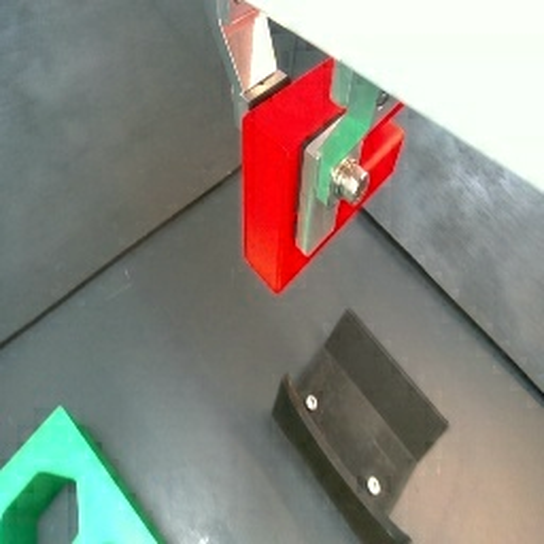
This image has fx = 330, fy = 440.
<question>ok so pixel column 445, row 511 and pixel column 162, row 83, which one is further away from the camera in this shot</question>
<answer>pixel column 162, row 83</answer>
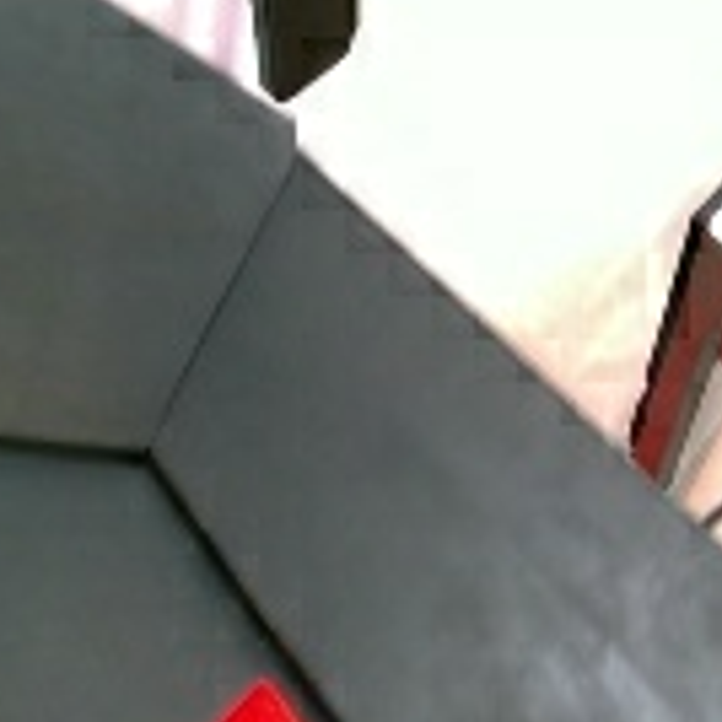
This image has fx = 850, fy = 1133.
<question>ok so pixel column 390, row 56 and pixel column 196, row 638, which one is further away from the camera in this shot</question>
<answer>pixel column 390, row 56</answer>
